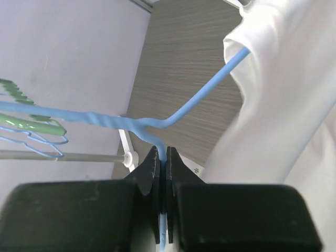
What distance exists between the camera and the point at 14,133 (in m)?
0.588

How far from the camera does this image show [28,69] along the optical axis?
0.579 m

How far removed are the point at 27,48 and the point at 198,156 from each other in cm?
55.7

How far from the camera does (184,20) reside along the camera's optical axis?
0.630 metres

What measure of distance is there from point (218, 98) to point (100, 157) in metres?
0.394

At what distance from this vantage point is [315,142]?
0.320m

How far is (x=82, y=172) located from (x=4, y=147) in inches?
10.17

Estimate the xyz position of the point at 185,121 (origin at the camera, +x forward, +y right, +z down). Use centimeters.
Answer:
(57.7, 4.5, -1.2)

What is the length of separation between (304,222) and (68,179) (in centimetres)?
80.9

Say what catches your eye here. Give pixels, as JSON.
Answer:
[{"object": "thin light-blue wire hanger", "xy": [210, 86]}]

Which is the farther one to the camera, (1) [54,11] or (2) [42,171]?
(2) [42,171]

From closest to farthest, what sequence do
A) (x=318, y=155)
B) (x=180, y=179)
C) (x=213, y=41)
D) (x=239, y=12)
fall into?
1. (x=180, y=179)
2. (x=318, y=155)
3. (x=239, y=12)
4. (x=213, y=41)

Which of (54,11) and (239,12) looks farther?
(54,11)

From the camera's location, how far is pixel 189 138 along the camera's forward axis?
0.558 metres

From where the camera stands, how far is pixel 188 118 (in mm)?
570

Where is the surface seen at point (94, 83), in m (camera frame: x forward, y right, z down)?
(0.712, -0.257, -0.146)

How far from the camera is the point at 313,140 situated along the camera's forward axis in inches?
12.63

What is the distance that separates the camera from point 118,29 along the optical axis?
72.5cm
